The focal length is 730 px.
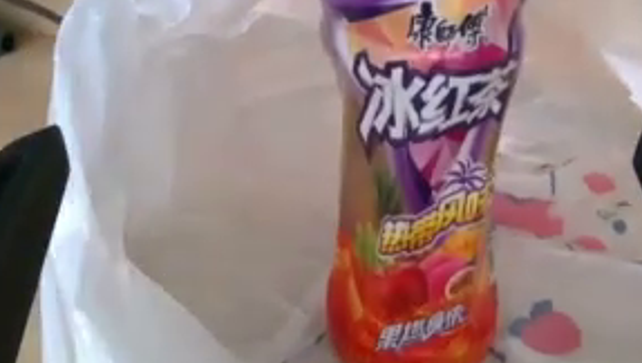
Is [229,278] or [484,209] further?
[229,278]

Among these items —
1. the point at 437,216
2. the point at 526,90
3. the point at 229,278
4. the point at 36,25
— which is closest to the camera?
the point at 437,216

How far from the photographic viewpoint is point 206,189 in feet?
0.955

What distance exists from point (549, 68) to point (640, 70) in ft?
0.146

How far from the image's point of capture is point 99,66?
0.233 m

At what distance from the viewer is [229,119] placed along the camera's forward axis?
11.76 inches

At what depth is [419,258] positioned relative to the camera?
250 millimetres

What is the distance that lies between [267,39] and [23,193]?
0.209 m

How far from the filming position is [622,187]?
15.10 inches

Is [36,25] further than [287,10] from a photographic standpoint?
Yes

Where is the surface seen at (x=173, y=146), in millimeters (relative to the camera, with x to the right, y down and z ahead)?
(-55, -13, 274)

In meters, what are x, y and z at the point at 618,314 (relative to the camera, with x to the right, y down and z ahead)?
(0.125, 0.056, 0.314)

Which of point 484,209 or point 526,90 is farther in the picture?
point 526,90

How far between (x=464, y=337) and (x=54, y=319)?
14.2 cm

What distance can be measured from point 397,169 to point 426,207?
1.7 cm

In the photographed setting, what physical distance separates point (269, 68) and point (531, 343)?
0.154 m

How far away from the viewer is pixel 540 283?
331 mm

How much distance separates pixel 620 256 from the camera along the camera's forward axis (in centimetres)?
34.8

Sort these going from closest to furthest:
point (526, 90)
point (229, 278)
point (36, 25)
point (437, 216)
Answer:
point (437, 216), point (229, 278), point (526, 90), point (36, 25)

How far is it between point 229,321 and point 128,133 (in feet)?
0.290

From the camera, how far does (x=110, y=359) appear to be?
0.196 meters

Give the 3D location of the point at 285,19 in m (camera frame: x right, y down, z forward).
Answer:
(-0.015, -0.065, 0.297)

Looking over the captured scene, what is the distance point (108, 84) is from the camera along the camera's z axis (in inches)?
9.22
